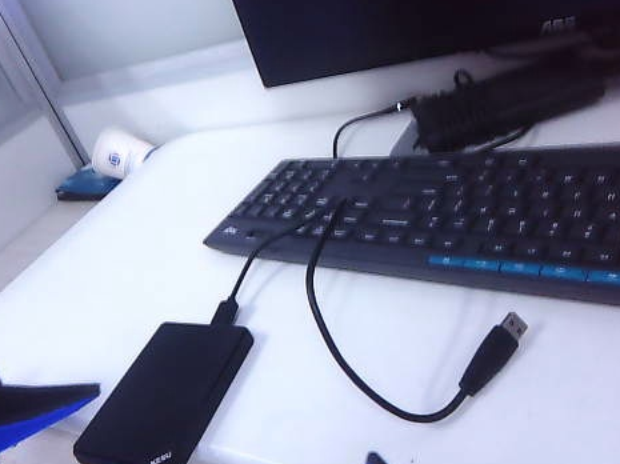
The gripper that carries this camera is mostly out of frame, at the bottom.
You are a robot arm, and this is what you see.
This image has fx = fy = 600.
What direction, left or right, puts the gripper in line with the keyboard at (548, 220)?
Pretty sure it's right.
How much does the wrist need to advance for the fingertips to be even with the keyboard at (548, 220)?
Looks like 268 mm.
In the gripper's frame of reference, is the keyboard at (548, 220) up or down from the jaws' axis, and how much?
The gripper should go 114 mm down.
